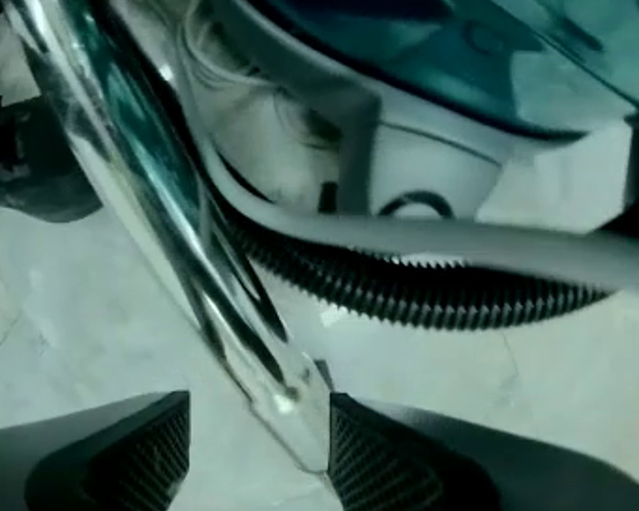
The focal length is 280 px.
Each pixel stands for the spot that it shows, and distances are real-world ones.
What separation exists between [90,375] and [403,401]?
0.347 meters

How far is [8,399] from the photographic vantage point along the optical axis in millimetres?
212

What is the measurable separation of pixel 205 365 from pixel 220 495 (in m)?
0.196

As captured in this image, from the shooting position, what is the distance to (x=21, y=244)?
0.200 metres

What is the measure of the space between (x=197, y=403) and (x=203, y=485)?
0.133 meters

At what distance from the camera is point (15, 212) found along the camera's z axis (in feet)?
0.639

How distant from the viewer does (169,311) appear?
0.785 feet

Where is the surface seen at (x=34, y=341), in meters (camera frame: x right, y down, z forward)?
(-0.320, 0.103, 0.214)

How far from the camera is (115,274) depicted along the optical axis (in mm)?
225

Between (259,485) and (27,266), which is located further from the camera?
(259,485)

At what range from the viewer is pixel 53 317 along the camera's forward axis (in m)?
0.217

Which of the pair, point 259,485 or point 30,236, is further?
point 259,485

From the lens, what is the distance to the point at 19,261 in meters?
0.201

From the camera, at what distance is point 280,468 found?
28.3cm

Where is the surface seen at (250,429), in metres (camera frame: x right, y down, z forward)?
(-0.067, 0.188, 0.269)

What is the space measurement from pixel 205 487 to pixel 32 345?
0.910 feet
